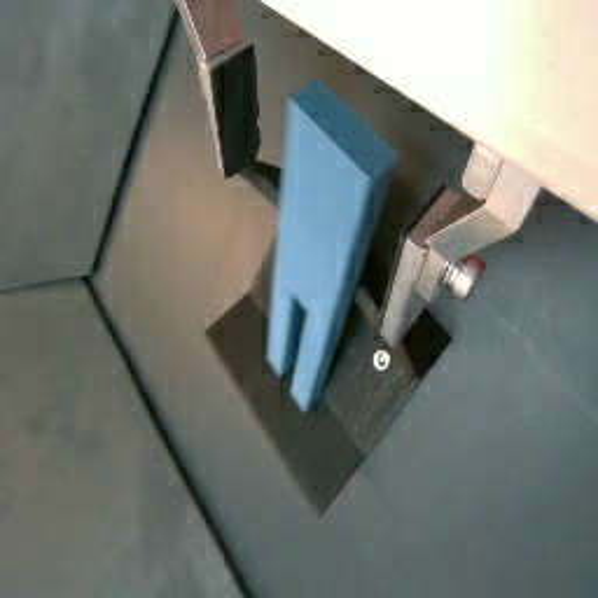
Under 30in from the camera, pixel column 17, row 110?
Yes
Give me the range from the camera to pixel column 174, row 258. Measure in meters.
Roughly 0.324m
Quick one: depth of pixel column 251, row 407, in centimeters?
Roughly 23.9cm
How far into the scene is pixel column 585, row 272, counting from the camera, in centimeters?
Roughly 17.0cm
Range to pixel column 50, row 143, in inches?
Roughly 13.1in
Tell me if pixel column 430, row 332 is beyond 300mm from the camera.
No
